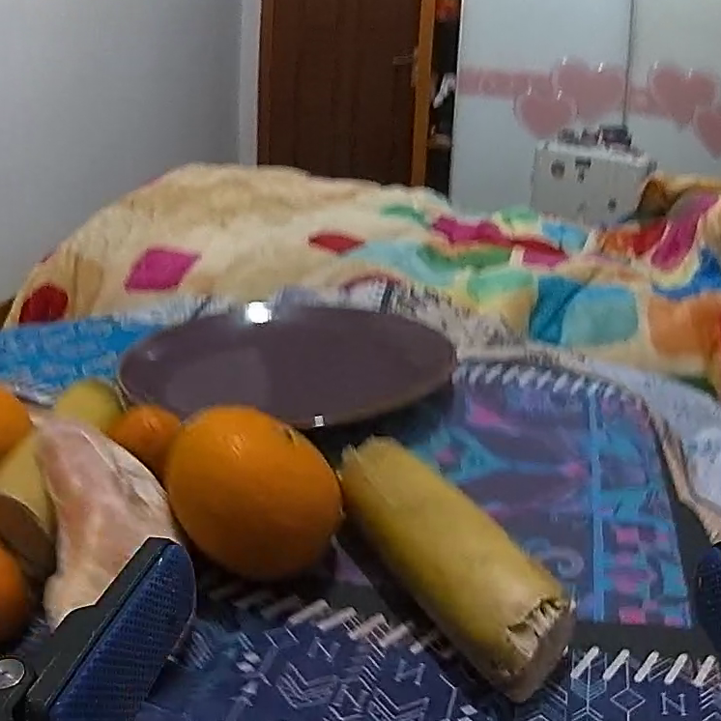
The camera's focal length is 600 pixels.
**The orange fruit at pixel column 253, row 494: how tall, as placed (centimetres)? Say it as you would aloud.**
five centimetres

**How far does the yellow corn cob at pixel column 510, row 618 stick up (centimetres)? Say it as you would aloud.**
three centimetres

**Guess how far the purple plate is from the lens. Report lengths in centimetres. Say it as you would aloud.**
thirty-six centimetres

